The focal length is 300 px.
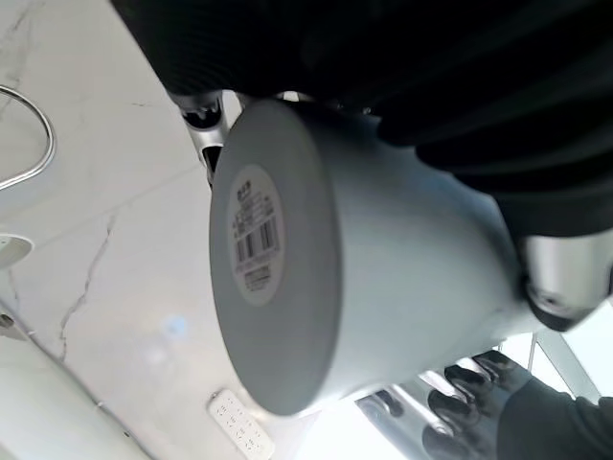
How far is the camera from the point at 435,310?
83 millimetres

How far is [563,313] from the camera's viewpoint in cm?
9.2

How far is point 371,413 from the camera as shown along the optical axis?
0.481ft

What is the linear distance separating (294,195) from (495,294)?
0.231 feet

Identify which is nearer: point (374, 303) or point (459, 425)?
point (374, 303)

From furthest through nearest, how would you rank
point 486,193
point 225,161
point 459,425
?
1. point 459,425
2. point 225,161
3. point 486,193

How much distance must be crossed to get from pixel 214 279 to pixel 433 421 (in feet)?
0.402

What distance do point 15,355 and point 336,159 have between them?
538mm

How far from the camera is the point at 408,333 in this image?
0.262 feet

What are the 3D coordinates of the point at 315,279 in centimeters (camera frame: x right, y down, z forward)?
(0.0, 0.7, 6.7)

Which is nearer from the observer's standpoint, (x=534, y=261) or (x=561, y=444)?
(x=534, y=261)

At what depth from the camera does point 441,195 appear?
0.080 m

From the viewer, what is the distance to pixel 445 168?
0.207 feet

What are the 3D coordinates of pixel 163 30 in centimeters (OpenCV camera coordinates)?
(-3.1, -4.5, 6.1)

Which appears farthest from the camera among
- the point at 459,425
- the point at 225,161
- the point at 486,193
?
the point at 459,425

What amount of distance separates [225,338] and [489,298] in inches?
3.40

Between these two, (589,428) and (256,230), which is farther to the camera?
(589,428)

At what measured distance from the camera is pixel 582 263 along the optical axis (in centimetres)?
7.3

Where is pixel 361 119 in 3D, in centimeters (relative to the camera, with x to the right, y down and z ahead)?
(1.1, -3.1, 7.3)

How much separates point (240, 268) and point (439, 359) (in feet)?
0.221

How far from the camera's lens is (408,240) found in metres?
0.073

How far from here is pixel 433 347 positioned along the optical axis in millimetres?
87

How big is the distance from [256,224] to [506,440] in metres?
0.134
